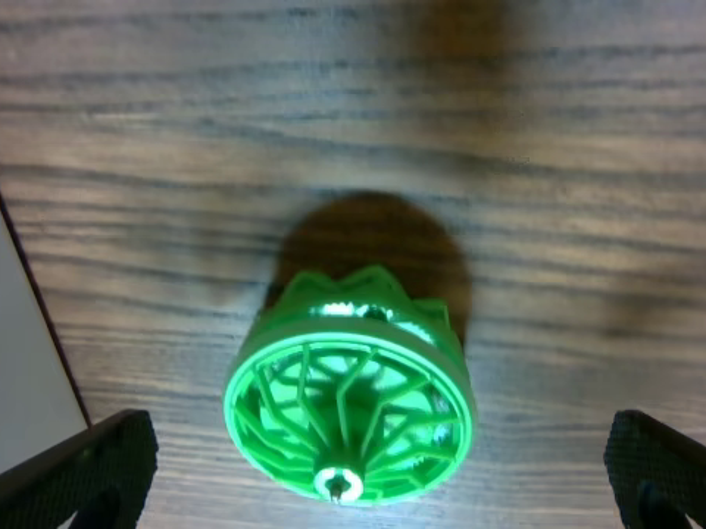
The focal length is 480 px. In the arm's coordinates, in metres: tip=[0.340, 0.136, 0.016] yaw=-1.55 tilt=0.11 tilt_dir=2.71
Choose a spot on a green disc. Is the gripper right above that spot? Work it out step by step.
Green disc: pixel (350, 404)
Where the gripper would land: (372, 437)
Error right in the picture ≈ -0.004 m
Error up in the picture ≈ 0.009 m
Picture right, in the arm's axes = (cos(yaw), sin(yaw)) = (cos(-1.55), sin(-1.55)) = (0.021, -1.000)
Picture up, in the arm's axes = (-sin(yaw), cos(yaw)) = (1.000, 0.021)
Move = error right × picture right + error up × picture up = -0.004 × (0.021, -1.000) + 0.009 × (1.000, 0.021) = (0.009, 0.004) m
Target = tip + move = (0.340, 0.136) + (0.009, 0.004) = (0.349, 0.140) m
Length of the move = √(0.009² + 0.004²) = 0.010 m
Lined up (within 0.02 m)? 0.010 < 0.02, so yes
